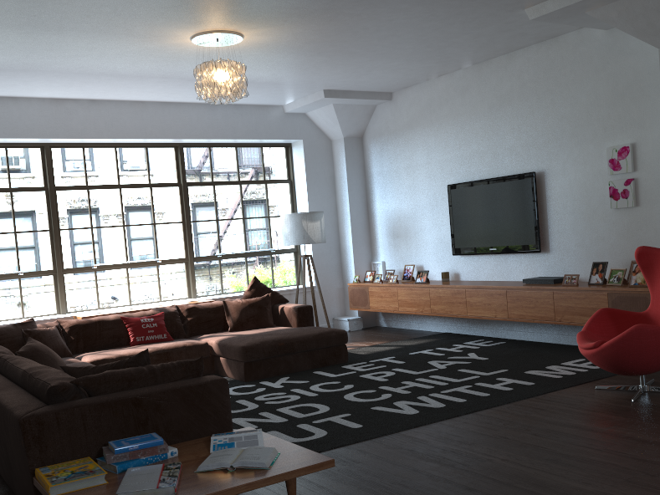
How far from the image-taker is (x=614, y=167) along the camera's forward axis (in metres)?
6.65

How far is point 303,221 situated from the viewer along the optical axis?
9075 mm

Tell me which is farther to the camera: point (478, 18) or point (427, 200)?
point (427, 200)

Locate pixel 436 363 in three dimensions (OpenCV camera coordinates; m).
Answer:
(0.99, 1.07, 6.82)

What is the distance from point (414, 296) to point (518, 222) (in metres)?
1.57

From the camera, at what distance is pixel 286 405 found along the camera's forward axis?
5593 millimetres

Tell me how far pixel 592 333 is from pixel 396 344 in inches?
122

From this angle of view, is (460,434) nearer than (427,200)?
Yes

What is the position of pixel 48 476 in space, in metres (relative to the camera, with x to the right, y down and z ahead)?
(-1.23, 1.00, 3.24)

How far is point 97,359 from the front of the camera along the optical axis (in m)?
6.67

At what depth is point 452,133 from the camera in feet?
27.8

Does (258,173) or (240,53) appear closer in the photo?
(240,53)

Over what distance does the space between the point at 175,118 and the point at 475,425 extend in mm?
5735

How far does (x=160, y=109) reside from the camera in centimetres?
881

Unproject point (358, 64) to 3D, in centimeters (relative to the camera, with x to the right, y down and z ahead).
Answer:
(29, -188, 767)

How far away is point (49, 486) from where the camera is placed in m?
3.10

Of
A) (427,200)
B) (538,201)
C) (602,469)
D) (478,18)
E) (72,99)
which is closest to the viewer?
(602,469)

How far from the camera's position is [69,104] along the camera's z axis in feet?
27.1

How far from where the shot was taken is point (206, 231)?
9.42m

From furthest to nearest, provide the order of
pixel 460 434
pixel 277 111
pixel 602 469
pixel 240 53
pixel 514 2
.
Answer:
1. pixel 277 111
2. pixel 240 53
3. pixel 514 2
4. pixel 460 434
5. pixel 602 469

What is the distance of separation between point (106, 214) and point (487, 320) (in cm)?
456

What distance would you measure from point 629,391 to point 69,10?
4.76m

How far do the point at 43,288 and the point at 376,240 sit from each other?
4141mm
